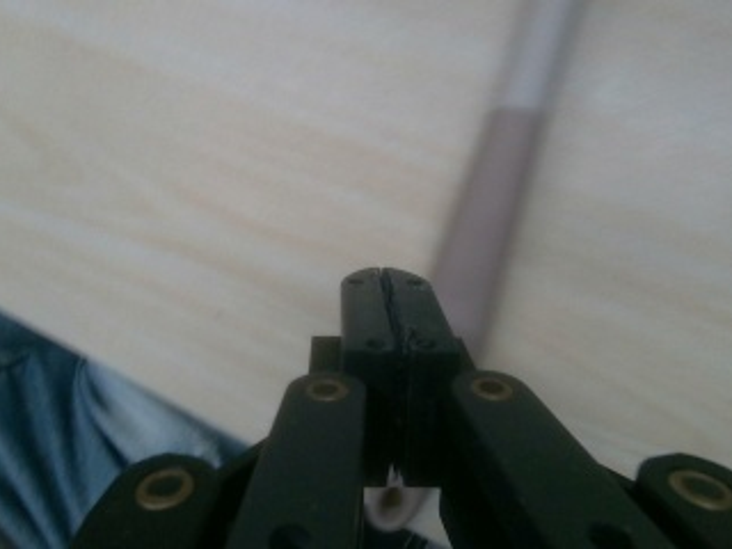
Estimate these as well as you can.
| the surface at x=108, y=26 depth value | 7 inches. |
| the surface at x=101, y=65 → the surface at x=669, y=431 length | 9 inches. |
| proximity winner the surface at x=101, y=65 vs the surface at x=669, y=431 | The surface at x=669, y=431. |
| sensor-to-surface at x=456, y=426 distance | 3 inches. |
